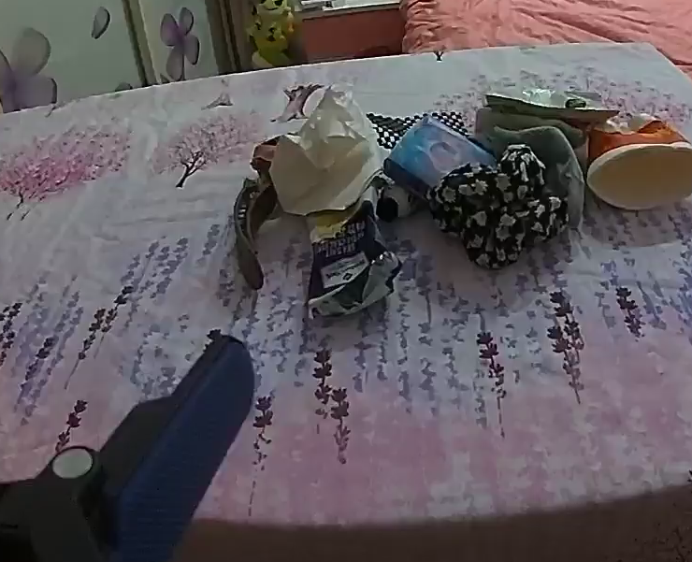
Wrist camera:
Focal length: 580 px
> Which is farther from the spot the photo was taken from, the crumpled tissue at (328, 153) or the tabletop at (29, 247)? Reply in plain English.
The tabletop sits farther back.
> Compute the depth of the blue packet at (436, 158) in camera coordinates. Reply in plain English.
Depth: 35 cm.
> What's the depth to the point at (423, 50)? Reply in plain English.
I'd say 146 cm.
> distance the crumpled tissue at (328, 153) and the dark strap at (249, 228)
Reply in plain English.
My estimate is 7 cm.
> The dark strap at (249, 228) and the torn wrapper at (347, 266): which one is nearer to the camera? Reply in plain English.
The torn wrapper, I think.
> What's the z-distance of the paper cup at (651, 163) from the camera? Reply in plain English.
Maybe 32 cm.
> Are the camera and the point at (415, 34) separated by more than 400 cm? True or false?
False
